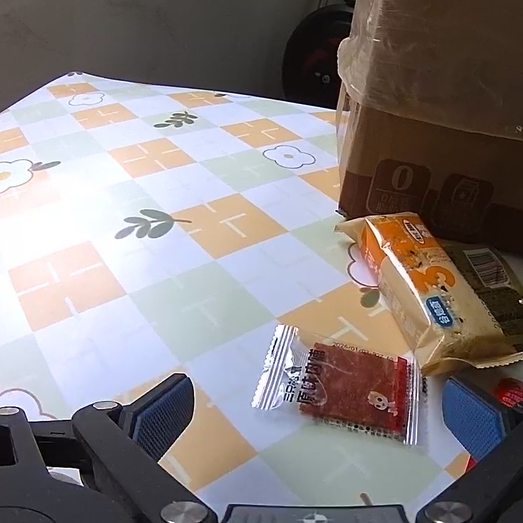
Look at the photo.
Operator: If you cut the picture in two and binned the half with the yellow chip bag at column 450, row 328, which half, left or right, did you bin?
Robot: right
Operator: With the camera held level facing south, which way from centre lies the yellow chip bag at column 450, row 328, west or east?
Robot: west
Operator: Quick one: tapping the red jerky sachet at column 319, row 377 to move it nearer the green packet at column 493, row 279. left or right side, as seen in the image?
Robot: left
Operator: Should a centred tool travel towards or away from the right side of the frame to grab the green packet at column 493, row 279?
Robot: towards
